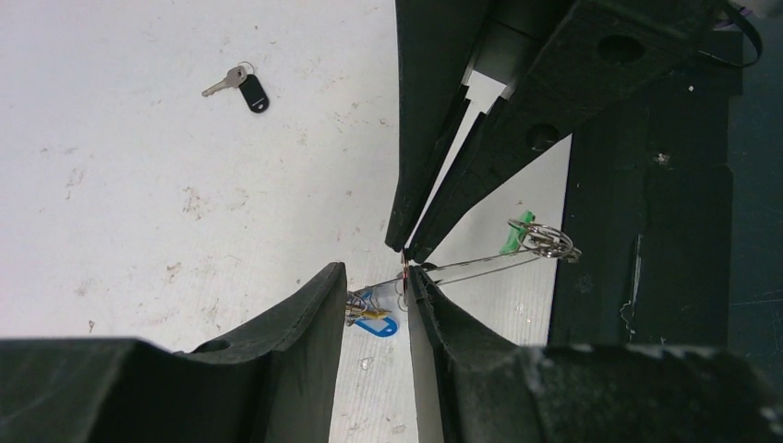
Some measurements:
<question>If the blue key seen at (377, 326) were moved to the other side of the black key seen at (248, 89), which way would it travel in the picture, right or left?</question>
<answer>left</answer>
<question>If fog creeps into the image from the bottom edge, which of the blue key seen at (377, 326) or the black key seen at (248, 89) is swallowed first?</question>
<answer>the blue key</answer>
<question>An arrow in the image starts at the black key seen at (248, 89) and ends at the blue key seen at (377, 326). Ignoring vertical movement, which way does it point, left or right?</question>
<answer>right</answer>
